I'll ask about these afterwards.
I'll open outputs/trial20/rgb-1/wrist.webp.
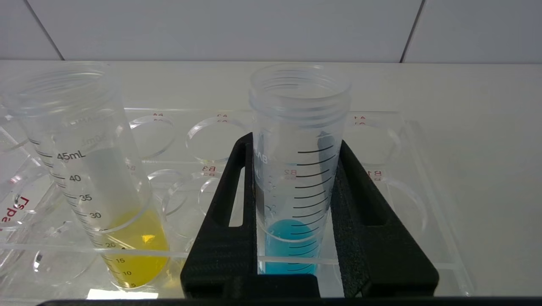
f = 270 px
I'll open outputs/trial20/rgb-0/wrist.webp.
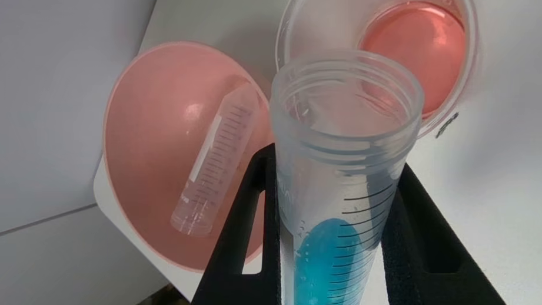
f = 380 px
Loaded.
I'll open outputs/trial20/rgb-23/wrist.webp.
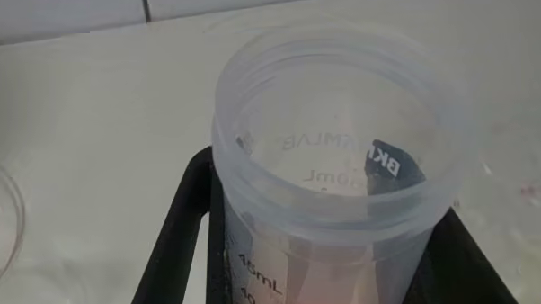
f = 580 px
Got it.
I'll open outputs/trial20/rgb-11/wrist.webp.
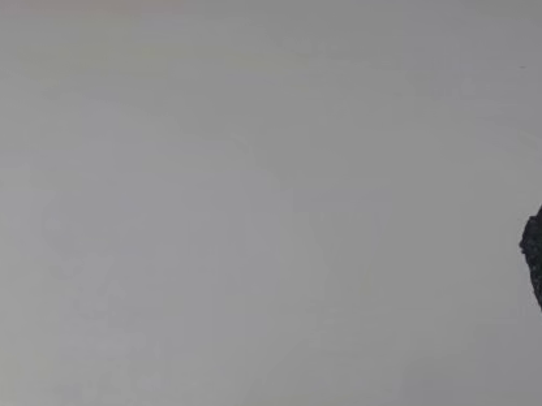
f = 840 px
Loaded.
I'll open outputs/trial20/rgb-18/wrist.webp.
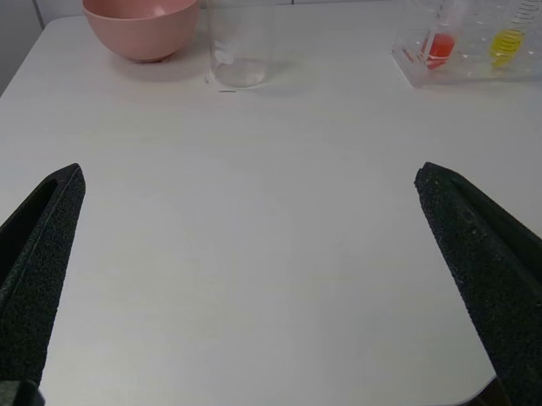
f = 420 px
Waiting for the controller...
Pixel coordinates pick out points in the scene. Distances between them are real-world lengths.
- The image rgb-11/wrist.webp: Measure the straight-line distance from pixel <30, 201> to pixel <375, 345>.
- 0.141 m
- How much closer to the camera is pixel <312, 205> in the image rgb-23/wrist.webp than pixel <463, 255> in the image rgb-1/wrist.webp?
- 0.090 m
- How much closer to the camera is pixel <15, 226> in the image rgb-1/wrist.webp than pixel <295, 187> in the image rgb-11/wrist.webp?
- 0.143 m
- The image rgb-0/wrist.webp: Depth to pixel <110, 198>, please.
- 0.415 m
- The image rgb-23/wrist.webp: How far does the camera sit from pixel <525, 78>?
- 0.408 m
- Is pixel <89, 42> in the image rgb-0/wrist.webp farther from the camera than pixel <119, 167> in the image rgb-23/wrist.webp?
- no
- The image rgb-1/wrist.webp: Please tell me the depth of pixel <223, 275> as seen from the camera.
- 0.065 m
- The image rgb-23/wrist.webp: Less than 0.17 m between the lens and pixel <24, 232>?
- no
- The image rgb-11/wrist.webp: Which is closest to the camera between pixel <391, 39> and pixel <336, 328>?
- pixel <336, 328>
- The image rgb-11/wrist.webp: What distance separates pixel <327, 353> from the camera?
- 0.270 m
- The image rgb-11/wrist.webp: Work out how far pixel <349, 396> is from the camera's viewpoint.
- 0.259 m
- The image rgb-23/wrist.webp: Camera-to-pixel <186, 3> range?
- 0.425 m
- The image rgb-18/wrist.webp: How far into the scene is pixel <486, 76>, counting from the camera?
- 0.512 m
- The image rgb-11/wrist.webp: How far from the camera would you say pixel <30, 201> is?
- 0.318 m
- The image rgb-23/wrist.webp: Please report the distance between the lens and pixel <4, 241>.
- 0.335 m
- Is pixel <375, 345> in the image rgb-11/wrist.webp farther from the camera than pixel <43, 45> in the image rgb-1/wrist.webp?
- no
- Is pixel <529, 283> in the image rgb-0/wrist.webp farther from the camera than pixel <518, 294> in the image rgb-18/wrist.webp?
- yes
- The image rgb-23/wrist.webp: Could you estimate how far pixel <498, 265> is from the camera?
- 0.323 m
